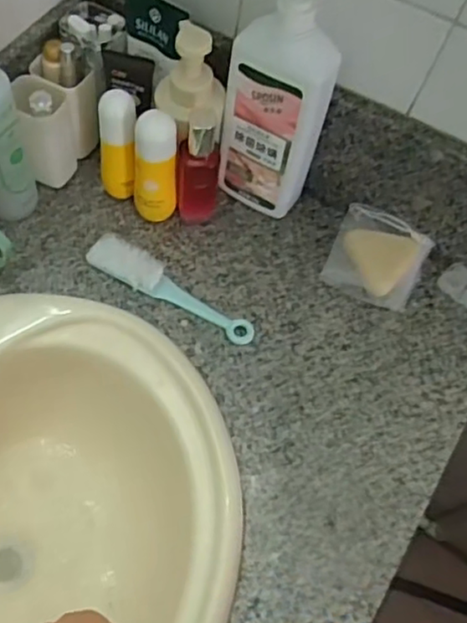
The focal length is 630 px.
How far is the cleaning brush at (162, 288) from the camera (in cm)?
70.8
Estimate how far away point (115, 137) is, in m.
0.698
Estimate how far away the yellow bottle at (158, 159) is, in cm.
70.8
